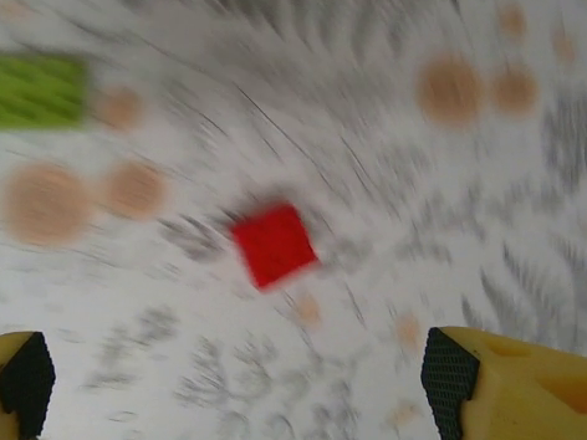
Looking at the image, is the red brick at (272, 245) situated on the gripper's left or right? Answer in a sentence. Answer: Horizontally, the red brick at (272, 245) is offset from the gripper to the right.
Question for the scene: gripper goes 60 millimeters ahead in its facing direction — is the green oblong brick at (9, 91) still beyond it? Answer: yes
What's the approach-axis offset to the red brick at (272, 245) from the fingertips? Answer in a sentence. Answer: Along the gripper's pointing direction, the red brick at (272, 245) lies ahead of the fingertips by 11.9 centimeters.
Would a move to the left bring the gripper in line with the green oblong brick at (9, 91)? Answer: yes
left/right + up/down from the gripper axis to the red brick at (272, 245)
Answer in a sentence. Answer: The sideways and vertical offset from the gripper's axis to the red brick at (272, 245) is 1.8 centimeters to the right and 5.6 centimeters down.
